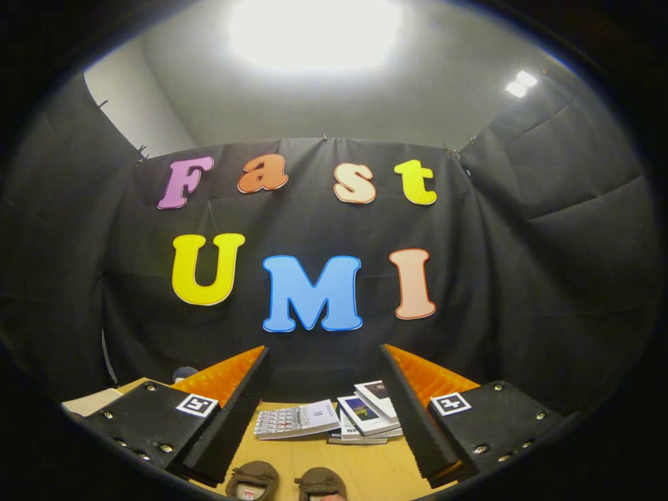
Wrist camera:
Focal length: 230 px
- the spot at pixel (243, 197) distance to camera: 34.7 inches
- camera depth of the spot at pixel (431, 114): 65.0 inches
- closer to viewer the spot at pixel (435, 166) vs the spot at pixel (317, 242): the spot at pixel (317, 242)
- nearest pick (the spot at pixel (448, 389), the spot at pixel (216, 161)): the spot at pixel (448, 389)
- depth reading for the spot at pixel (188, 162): 36.9 inches
